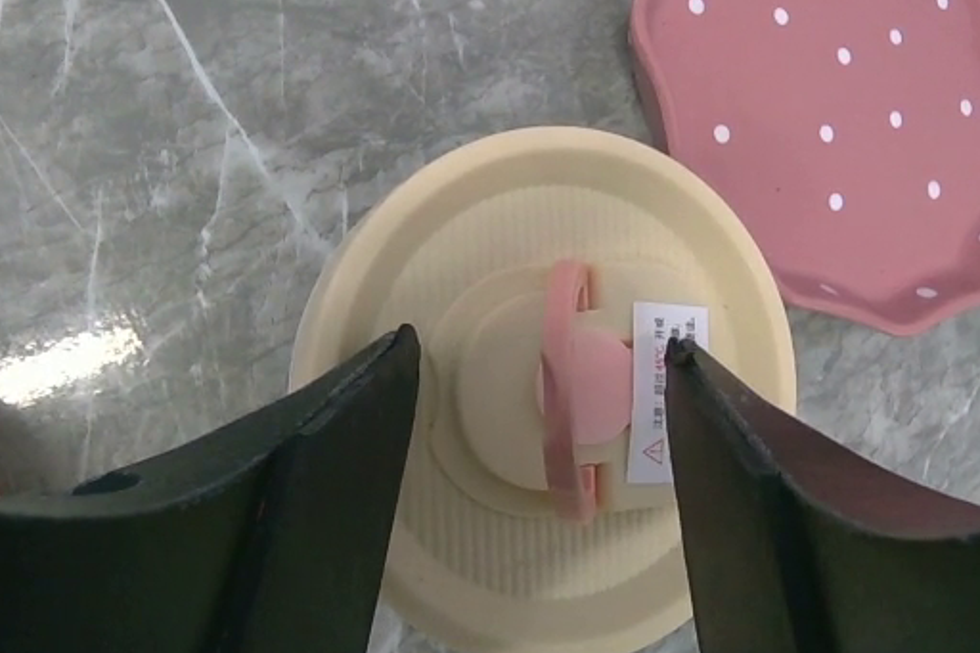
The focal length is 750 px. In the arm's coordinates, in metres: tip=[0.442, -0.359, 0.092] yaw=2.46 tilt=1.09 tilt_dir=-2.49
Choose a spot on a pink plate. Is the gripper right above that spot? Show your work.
Pink plate: at (845, 50)
Spot straight below the gripper: (524, 351)
Offset right in the image: about 0.142 m
Offset up in the image: about 0.115 m
Image right, in the arm's axes = (cos(yaw), sin(yaw)) = (cos(2.46), sin(2.46)) = (-0.777, 0.630)
Image up, in the arm's axes = (-sin(yaw), cos(yaw)) = (-0.630, -0.777)
Move = offset right * image right + offset up * image up = 0.142 * (-0.777, 0.630) + 0.115 * (-0.630, -0.777) = (-0.183, 0.000) m
Goal = tip + move = (0.442, -0.359) + (-0.183, 0.000) = (0.259, -0.359) m
Distance to move = sqrt((-0.183)^2 + 0.000^2) = 0.183 m
Lined up (within 0.02 m)? 0.183 >= 0.02, so no
